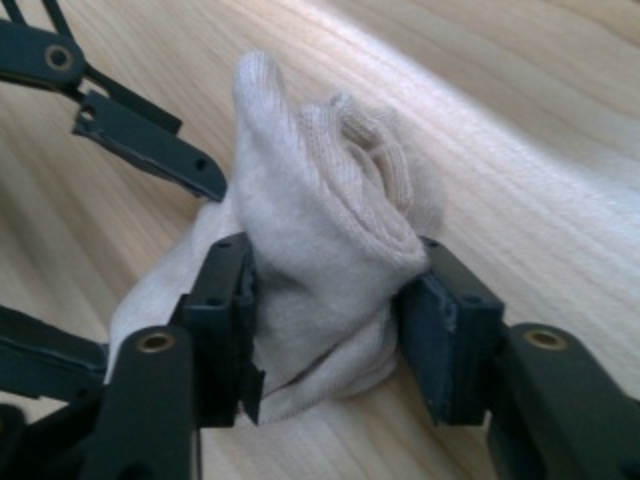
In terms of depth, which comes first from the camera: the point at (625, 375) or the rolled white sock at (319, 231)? Should be the rolled white sock at (319, 231).
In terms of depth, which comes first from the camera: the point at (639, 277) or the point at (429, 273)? Should be the point at (429, 273).
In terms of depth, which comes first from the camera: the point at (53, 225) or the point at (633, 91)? Should be the point at (633, 91).
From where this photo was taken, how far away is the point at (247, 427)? The point at (247, 427) sits about 115 millimetres away.
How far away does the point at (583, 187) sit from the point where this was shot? Depth: 106 millimetres.
